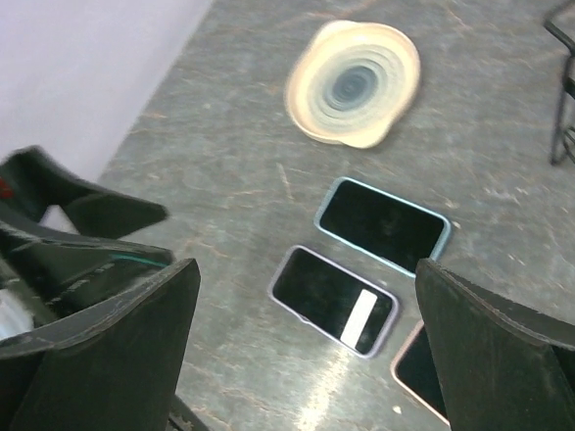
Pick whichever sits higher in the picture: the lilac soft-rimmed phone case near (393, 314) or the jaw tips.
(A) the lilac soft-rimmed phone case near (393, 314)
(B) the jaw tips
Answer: (B) the jaw tips
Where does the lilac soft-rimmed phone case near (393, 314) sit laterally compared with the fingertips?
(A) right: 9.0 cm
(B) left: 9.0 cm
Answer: (A) right: 9.0 cm
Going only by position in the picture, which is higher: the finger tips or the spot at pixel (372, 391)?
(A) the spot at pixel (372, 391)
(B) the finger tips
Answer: (B) the finger tips
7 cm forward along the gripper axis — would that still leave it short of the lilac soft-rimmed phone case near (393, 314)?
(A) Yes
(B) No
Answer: (A) Yes
